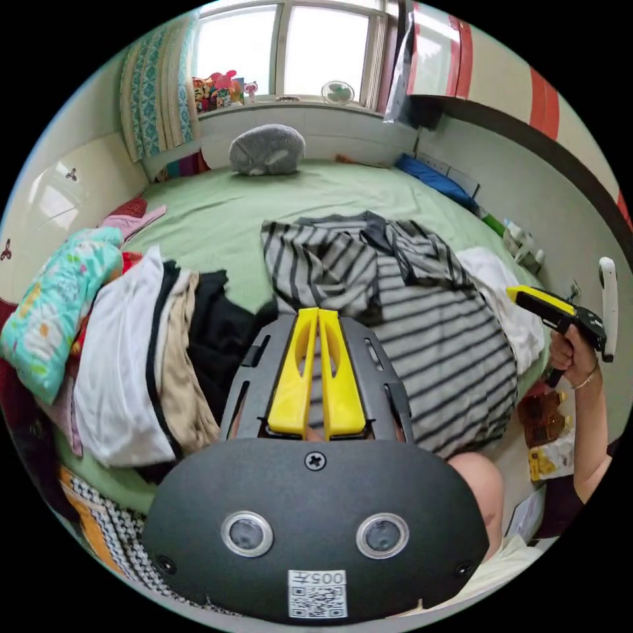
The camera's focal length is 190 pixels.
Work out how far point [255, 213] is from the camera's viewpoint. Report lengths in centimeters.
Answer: 51.0 centimeters
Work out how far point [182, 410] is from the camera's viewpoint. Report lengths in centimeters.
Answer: 16.8 centimeters
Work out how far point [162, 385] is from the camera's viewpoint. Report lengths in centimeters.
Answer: 17.3 centimeters
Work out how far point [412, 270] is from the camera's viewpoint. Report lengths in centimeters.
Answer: 37.8 centimeters
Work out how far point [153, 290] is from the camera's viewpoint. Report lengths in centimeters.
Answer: 21.0 centimeters
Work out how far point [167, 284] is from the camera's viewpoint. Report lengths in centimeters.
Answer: 23.1 centimeters
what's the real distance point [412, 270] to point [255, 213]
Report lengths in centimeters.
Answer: 48.6 centimeters
